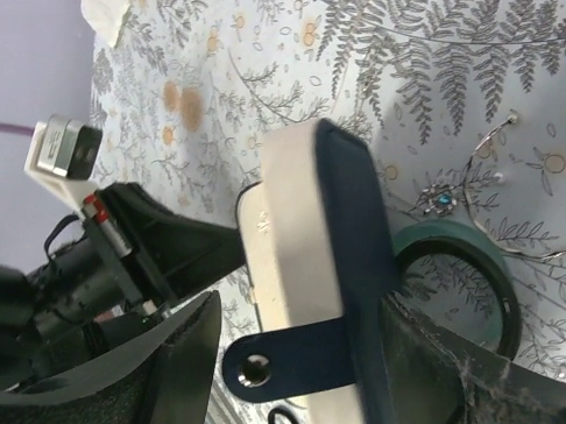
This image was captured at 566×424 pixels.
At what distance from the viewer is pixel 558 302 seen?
7.83 inches

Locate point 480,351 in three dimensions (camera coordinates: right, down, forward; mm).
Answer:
(41, 29, 91)

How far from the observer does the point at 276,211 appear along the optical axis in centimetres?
17.1

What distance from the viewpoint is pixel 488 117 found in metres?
0.215

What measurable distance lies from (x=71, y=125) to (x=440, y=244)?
0.262m

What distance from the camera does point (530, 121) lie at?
20.0cm

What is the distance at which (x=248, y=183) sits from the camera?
0.372 meters

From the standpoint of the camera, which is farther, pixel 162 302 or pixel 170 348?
pixel 162 302

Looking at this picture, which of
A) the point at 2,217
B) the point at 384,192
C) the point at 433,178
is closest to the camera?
the point at 433,178

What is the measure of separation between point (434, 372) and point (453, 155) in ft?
0.547

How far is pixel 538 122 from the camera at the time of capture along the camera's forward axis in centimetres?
19.8

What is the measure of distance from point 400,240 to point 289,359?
0.458 ft

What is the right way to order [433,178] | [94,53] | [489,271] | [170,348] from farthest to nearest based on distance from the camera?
1. [94,53]
2. [433,178]
3. [489,271]
4. [170,348]

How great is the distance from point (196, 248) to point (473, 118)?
215 mm

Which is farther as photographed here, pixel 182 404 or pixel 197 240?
pixel 197 240

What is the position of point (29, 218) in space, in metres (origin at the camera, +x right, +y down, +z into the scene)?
(-0.397, 0.011, 0.728)

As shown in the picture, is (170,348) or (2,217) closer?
(170,348)

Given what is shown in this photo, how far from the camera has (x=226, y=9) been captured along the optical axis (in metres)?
0.363

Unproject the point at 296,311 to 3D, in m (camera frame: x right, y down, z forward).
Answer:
(0.005, 0.035, 0.160)

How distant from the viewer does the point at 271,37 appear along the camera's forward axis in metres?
0.327

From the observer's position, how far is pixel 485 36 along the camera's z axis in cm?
21.2

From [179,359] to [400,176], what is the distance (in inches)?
7.46

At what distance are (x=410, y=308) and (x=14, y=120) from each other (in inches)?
26.10
